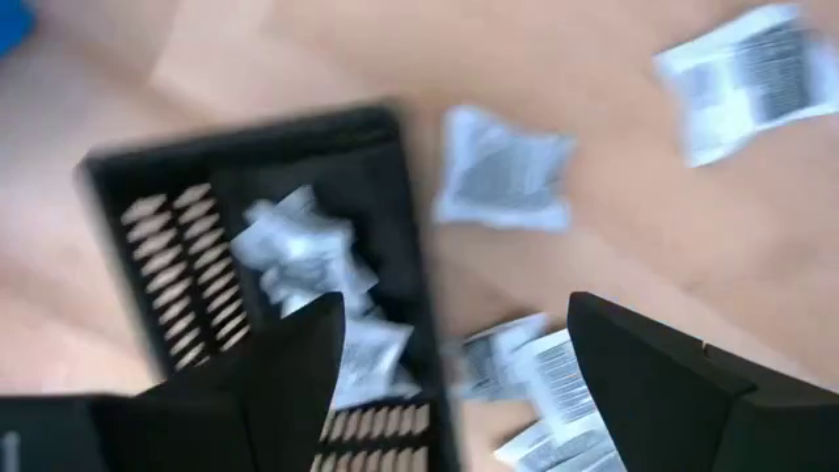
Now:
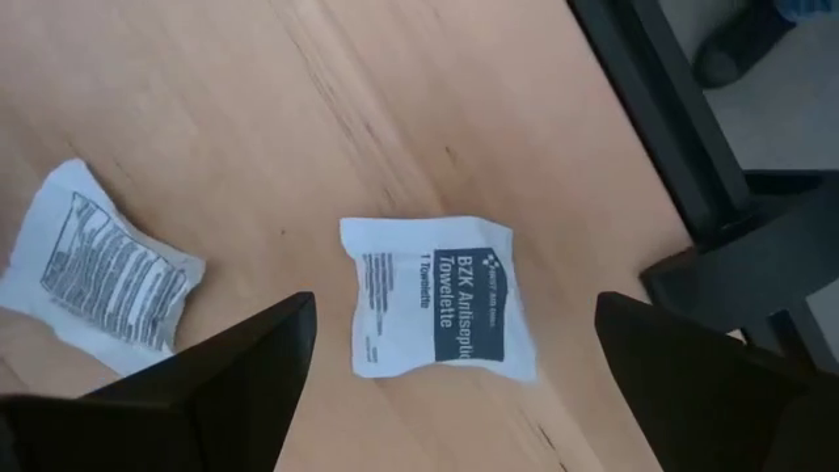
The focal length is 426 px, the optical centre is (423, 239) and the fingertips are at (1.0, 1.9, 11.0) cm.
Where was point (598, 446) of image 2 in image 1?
out of view
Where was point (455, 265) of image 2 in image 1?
[758, 45]
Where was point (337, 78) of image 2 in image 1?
out of view
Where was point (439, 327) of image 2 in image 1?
[754, 98]
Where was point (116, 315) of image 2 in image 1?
[520, 192]
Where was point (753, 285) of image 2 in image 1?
out of view
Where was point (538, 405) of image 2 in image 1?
out of view
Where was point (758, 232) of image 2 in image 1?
out of view
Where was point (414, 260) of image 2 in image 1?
[720, 58]
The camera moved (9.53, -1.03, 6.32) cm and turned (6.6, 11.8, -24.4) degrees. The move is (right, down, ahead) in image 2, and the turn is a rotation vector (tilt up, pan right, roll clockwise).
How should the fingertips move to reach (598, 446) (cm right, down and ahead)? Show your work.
In image 1: out of view, so can't triangulate
Depth ~ 14.3 cm
Right of the camera = (x - centre x) * depth / focal length = (598 - 423) * 14.3 / 426 = 5.9 cm
Down from the camera = (y - centre y) * depth / focal length = (446 - 239) * 14.3 / 426 = 6.9 cm
From the fingertips = (right, down, depth) - fingertips = (5.9, 6.9, 14.3) - (1.0, 1.9, 11.0) = (4.9, 5.0, 3.3) cm
If I closed now, would that point be between the fingertips? no
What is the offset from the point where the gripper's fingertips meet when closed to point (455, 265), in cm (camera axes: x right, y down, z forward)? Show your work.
In image 1: (758, 45)
Lens distortion: small
Corrected for the turn = (758, 45) rotated by (-6.6, -11.8, 24.4) degrees = (661, 234)
Shift in x = 661 - 455 = 206 px
Pixels from centre = 661 - 423 = 238 px
Depth = (focal length * move right - pixels from centre * move ahead) / shift = (426 * 9.53 - 238 * 6.32) / 206 = (4059.78 - 1504.16) / 206 = 2555.62 / 206 = 12.4 cm
Right of the camera = (x - centre x) * depth / focal length = (455 - 423) * 12.4 / 426 = 0.9 cm
Down from the camera = (y - centre y) * depth / focal length = (265 - 239) * 12.4 / 426 = 0.8 cm
From the fingertips = (right, down, depth) - fingertips = (0.9, 0.8, 12.4) - (1.0, 1.9, 11.0) = (-0.1, -1.1, 1.4) cm
If I closed now, would that point be between the fingertips? no
